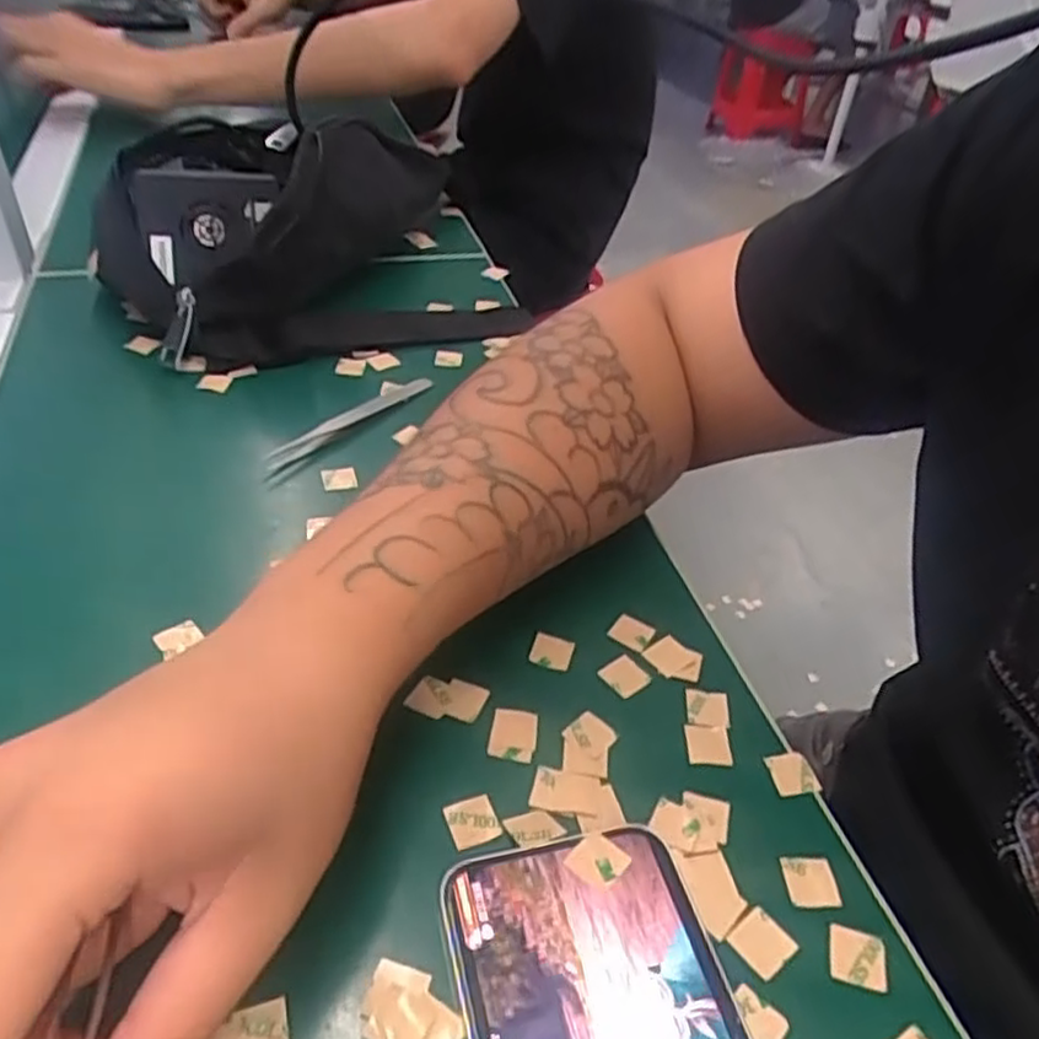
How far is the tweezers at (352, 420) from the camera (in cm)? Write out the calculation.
Opposite edges: (266, 466), (425, 379)
Actual size parallel to the image plane ≈ 9.2 cm
Size in the image = √((425 − 266)² + (466 − 379)²) = 181 px
Focal length ≈ 820 px
Distance from the camera = focal length × actual size ÷ size in the image = 820 × 9.2 ÷ 181 = 41.7 cm
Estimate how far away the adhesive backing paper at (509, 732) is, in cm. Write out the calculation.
Opposite edges: (518, 709), (509, 760)
Actual size parallel to the image plane ≈ 1.8 cm
Size in the image = √((518 − 509)² + (760 − 709)²) = 52 px
Distance from the camera = focal length × actual size ÷ size in the image = 820 × 1.8 ÷ 52 = 28.4 cm
